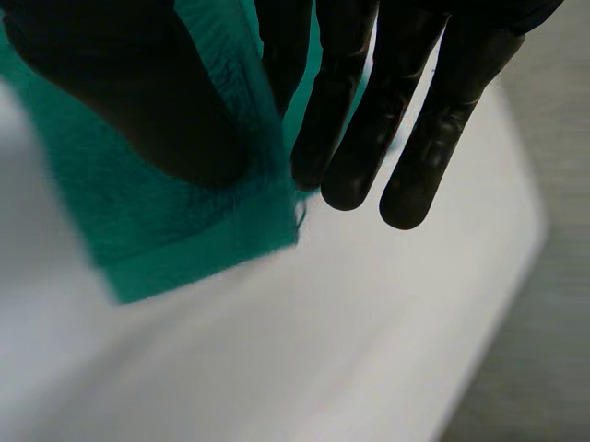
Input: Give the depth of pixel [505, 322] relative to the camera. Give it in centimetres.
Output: 76.9
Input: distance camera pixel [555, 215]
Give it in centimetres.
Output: 61.9
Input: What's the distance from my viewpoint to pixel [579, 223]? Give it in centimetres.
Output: 59.9
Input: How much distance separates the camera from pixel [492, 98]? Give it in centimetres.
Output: 56.4
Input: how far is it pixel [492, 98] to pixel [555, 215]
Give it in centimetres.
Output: 23.6
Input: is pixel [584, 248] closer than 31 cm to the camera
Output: Nope.
